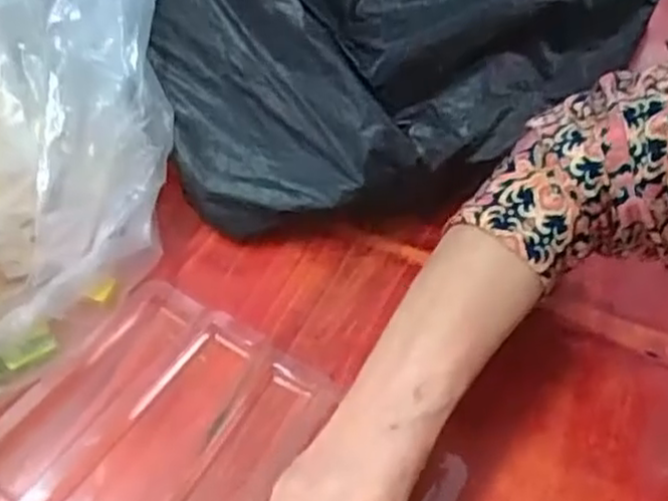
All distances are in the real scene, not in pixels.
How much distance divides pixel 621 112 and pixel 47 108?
0.285 meters

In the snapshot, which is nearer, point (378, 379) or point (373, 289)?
point (378, 379)

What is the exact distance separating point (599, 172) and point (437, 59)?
130mm

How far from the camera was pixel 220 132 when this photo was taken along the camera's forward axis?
433 mm

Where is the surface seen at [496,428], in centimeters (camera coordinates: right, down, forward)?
(8.6, 9.4, 38.5)

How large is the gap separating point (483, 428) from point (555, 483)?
4.6 cm

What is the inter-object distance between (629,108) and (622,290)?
5.67 inches

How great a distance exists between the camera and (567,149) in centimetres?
33.0

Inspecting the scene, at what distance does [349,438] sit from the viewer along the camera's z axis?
0.987ft

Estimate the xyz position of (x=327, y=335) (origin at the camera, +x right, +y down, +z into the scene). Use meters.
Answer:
(-0.003, 0.048, 0.414)

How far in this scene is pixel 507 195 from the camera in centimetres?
33.2

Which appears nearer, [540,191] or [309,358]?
[540,191]

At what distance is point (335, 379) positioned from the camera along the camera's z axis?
15.51 inches

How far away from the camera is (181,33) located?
17.12 inches

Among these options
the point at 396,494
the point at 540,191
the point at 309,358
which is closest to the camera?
the point at 396,494

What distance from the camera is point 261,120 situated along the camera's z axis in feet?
1.390

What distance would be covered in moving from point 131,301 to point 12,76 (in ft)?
0.472

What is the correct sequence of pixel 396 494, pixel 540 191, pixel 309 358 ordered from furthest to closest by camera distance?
pixel 309 358 → pixel 540 191 → pixel 396 494

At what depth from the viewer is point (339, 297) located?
43.0cm

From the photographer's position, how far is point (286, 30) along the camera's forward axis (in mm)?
411

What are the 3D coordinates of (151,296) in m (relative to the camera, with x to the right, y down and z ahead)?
(-0.101, 0.026, 0.417)

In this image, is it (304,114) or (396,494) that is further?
(304,114)

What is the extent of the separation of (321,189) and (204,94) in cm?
9.2
